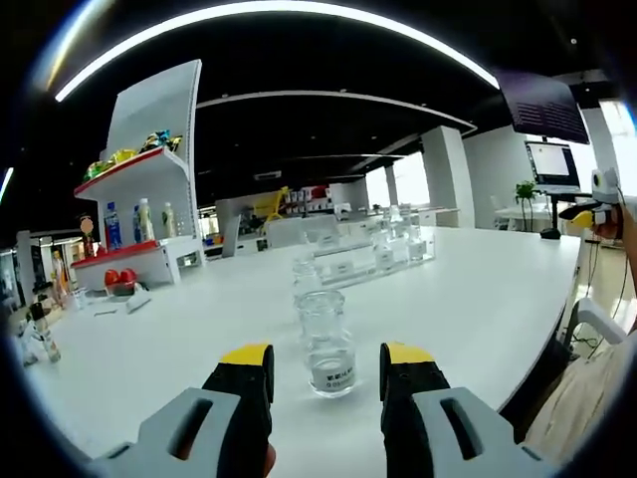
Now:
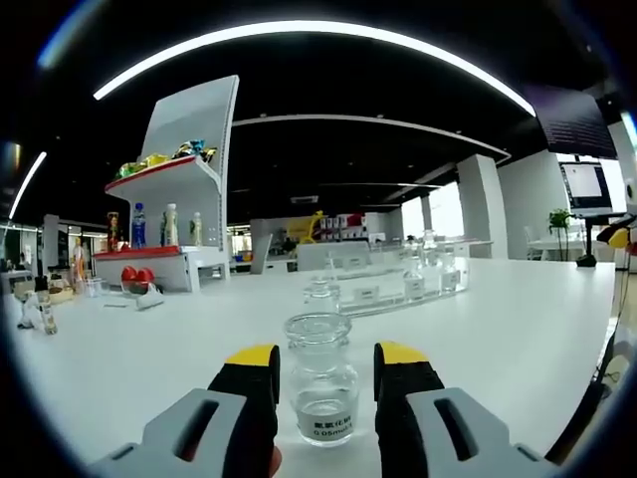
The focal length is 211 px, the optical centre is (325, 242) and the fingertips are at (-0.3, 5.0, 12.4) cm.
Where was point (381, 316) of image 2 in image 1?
[356, 286]
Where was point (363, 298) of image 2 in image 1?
[339, 272]
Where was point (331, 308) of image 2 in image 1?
[319, 285]
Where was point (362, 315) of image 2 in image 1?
[341, 286]
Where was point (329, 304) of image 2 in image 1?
[317, 281]
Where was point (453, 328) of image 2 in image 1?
[422, 294]
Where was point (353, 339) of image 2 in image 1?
[344, 308]
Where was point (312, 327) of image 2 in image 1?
[315, 303]
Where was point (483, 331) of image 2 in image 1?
[450, 296]
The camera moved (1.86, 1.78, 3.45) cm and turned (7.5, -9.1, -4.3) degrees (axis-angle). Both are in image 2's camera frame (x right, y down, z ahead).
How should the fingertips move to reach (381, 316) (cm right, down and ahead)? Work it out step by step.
Same point in image 1: (356, 286)
Lens distortion: small
With the camera's turn undone = (356, 286) rotated by (-7.5, 9.1, 4.3) degrees = (389, 322)
Parallax in x = 389 − 381 = 8 px, too small to triangulate
Estimated depth ≈ 35.5 cm
Right of the camera ≈ 10.2 cm
Down from the camera ≈ 13.3 cm
Offset = (right, down, depth) − fingertips = (10.2, 13.3, 35.5) − (-0.3, 5.0, 12.4) = (10.5, 8.3, 23.1) cm
Is that point where the fingertips would close? no
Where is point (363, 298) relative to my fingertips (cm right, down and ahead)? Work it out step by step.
Same point in image 1: (339, 272)
Lens distortion: small
With the camera's turn undone = (339, 272) rotated by (-7.5, 9.1, 4.3) degrees = (371, 304)
Parallax in x = 371 − 363 = 8 px, too small to triangulate
Estimated depth ≈ 37.6 cm
Right of the camera ≈ 7.1 cm
Down from the camera ≈ 10.3 cm
Offset = (right, down, depth) − fingertips = (7.1, 10.3, 37.6) − (-0.3, 5.0, 12.4) = (7.4, 5.3, 25.2) cm
Is that point where the fingertips would close? no
